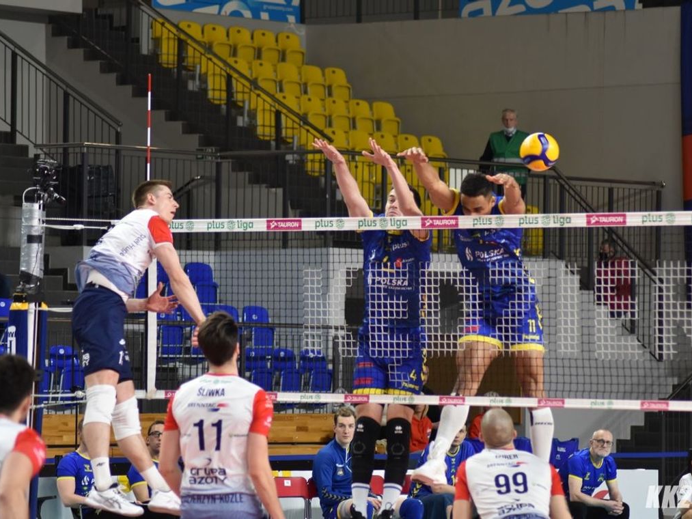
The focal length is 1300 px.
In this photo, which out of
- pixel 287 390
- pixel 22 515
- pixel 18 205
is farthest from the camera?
pixel 18 205

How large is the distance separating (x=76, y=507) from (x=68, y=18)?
38.4 ft

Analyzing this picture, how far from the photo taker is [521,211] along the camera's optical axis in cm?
961

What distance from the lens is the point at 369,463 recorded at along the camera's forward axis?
31.4ft

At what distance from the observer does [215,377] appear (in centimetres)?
714

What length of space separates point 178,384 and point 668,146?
10645 millimetres

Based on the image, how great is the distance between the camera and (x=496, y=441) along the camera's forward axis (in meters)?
8.40

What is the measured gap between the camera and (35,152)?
1991cm

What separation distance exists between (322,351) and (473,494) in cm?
904

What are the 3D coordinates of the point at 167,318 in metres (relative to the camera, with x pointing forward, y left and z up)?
(16.63, 2.28, -0.75)

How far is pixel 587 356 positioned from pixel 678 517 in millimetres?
4620

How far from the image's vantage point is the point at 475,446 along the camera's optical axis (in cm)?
1384

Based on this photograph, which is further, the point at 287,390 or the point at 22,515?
the point at 287,390

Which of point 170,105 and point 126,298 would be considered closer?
point 126,298

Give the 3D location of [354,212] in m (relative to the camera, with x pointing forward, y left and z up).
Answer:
(10.09, -0.07, 0.37)

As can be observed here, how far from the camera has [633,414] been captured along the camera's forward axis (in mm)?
19956

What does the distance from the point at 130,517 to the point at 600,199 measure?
12.1m

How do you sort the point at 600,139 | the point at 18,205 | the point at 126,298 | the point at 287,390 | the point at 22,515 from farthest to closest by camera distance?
1. the point at 600,139
2. the point at 18,205
3. the point at 287,390
4. the point at 126,298
5. the point at 22,515

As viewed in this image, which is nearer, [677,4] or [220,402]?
[220,402]

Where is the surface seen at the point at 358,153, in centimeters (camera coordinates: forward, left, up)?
(1600, -16, 130)

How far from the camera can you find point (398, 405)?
960cm

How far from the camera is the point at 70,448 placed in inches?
564

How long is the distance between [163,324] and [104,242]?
17.1 feet
